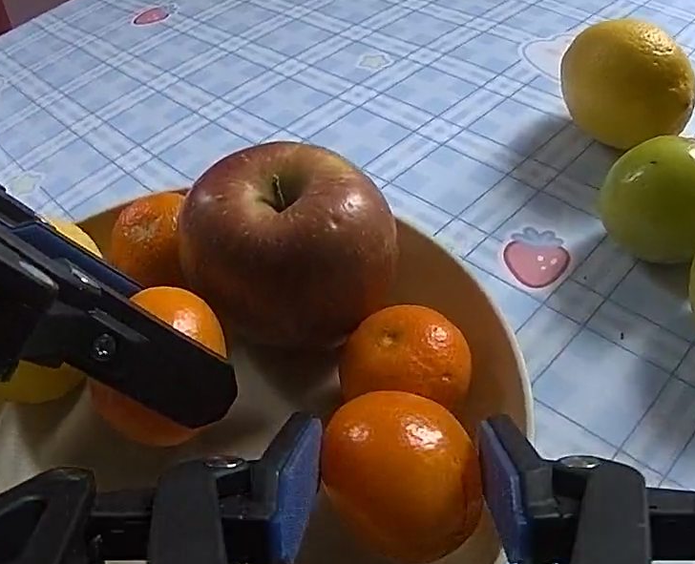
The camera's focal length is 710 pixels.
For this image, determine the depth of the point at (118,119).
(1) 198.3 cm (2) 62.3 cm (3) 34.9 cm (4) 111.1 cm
3
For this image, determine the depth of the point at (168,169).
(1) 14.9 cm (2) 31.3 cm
2
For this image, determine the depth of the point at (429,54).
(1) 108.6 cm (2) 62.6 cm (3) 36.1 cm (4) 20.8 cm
3
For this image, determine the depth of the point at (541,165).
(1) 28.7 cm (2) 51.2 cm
1
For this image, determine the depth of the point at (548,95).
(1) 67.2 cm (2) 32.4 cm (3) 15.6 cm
2
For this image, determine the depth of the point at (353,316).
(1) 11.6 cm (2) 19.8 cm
2
